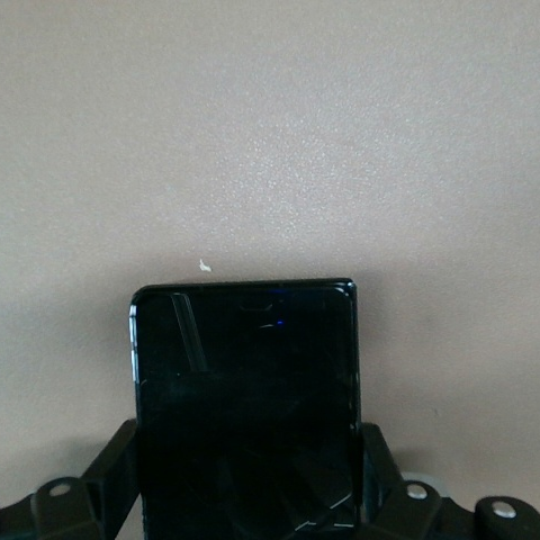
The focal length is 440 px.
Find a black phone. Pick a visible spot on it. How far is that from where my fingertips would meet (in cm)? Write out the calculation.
Where the fingertips would meet: pixel (251, 439), depth ≈ 16.4 cm
Black phone: pixel (246, 366), depth ≈ 13.4 cm
Ahead = object depth − fingertip depth = 13.4 − 16.4 = -3.0 cm
Right of the fingertips ≈ 0.0 cm
Down from the fingertips ≈ -3.4 cm
Straight-line distance = √(ahead² + right² + down²) = √((-3.0)² + 0.0² + (-3.4)²) = 4.5 cm
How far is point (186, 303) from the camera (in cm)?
13.3
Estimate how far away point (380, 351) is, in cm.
14.7
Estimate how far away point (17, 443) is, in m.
0.149
